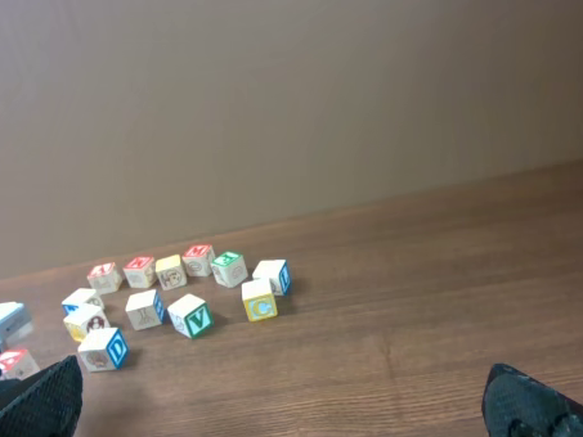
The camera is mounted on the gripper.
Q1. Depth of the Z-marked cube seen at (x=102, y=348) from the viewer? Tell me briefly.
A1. About 393 mm.

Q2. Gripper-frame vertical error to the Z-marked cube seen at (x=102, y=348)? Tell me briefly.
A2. It's 194 mm down.

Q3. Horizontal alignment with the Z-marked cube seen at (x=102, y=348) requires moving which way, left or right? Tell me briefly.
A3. Should be left.

